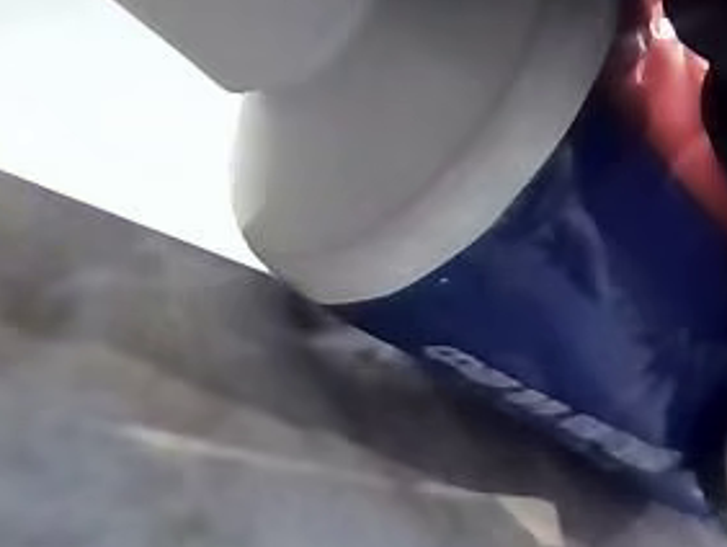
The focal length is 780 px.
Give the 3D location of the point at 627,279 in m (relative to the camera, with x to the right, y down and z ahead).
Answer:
(0.026, 0.001, 0.073)

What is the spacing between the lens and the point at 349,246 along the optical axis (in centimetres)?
8.2

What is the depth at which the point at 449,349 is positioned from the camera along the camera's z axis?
0.260 feet

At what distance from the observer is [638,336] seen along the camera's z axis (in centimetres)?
7.9

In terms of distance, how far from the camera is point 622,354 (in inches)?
3.16

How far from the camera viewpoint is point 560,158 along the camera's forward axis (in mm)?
70

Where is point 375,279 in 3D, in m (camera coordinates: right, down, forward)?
(0.001, 0.001, 0.082)

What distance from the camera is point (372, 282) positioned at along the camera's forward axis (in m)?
0.082

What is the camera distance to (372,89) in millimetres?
77

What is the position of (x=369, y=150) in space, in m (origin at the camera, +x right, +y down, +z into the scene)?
(0.001, -0.012, 0.079)

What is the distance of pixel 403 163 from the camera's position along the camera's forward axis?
0.252 feet

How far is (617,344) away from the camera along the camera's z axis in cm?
7.9
